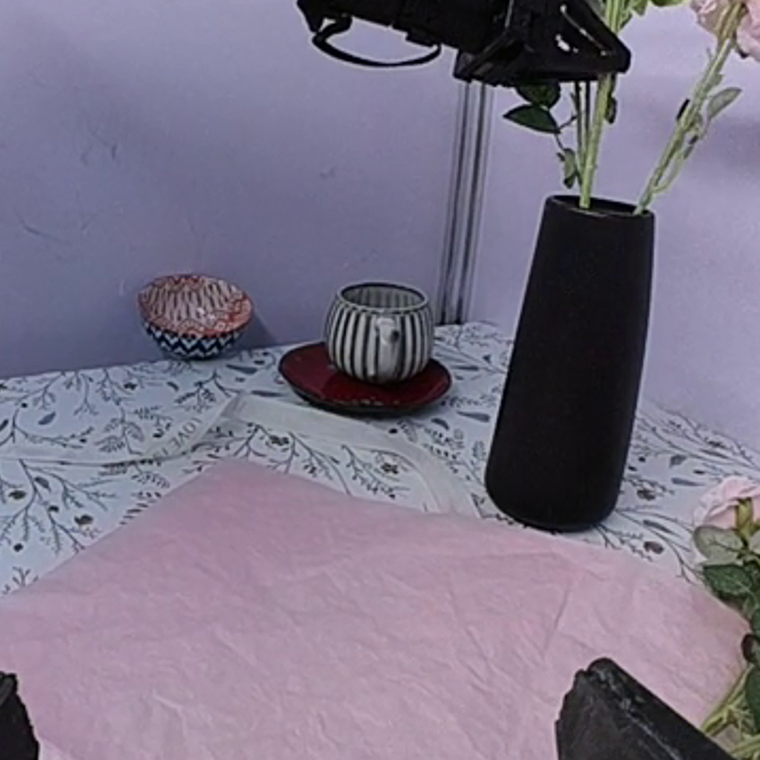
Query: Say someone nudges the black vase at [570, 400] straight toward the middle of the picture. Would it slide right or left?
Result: left
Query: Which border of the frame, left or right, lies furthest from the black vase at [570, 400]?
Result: left
